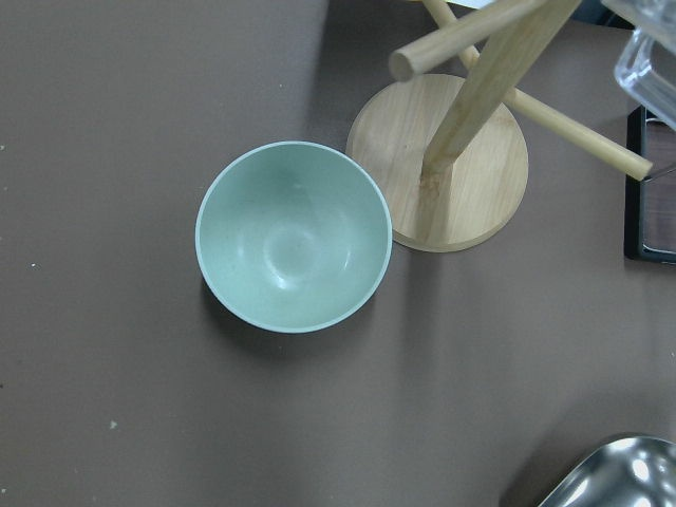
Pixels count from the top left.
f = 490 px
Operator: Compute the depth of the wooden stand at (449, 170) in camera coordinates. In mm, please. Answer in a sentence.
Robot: Looking through the camera, the wooden stand at (449, 170) is about 394 mm away.
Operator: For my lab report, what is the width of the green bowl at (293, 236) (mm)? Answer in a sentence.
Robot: In reality, the green bowl at (293, 236) is 134 mm wide.
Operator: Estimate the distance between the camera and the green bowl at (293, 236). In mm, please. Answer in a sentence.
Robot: The camera is separated from the green bowl at (293, 236) by 381 mm.
